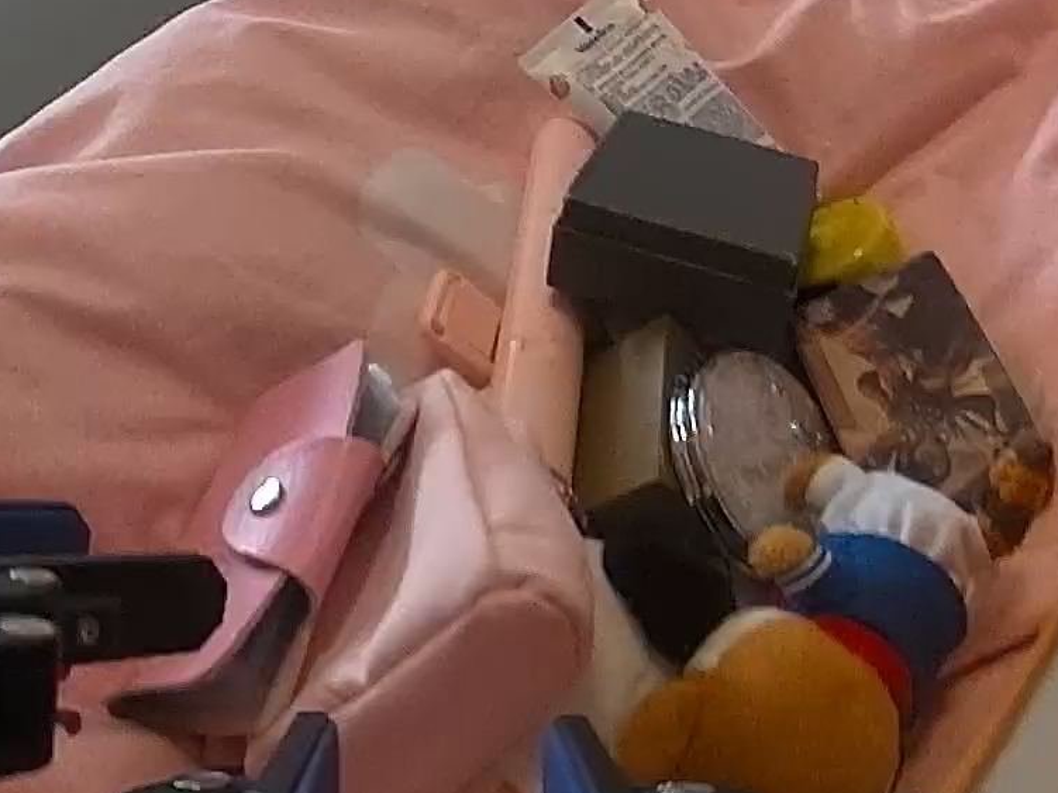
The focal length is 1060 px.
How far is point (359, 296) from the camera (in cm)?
33.6
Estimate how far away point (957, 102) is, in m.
0.355
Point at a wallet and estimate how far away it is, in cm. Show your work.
Location: (314, 447)
Endpoints: (180, 736), (359, 342)
Size in the image = √((359 − 180)² + (736 − 342)²) = 433 px
Actual size ≈ 11.0 cm
Distance from the camera = focal length × actual size / size in the image = 1060 × 11.0 / 433 = 26.9 cm
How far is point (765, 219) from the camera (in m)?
0.300
